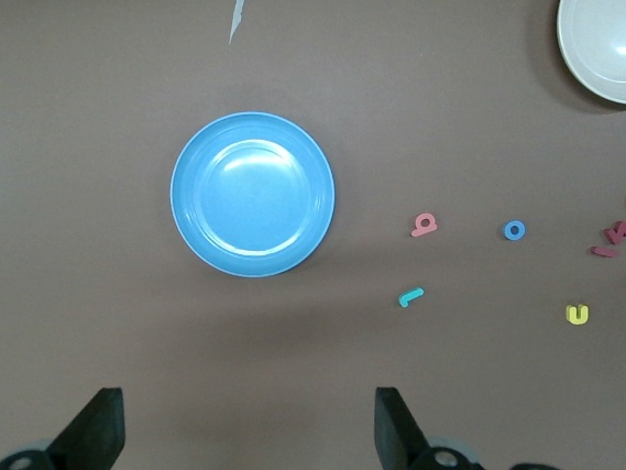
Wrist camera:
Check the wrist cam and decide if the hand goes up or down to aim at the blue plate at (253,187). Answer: up
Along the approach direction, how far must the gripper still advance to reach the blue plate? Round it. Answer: 37cm
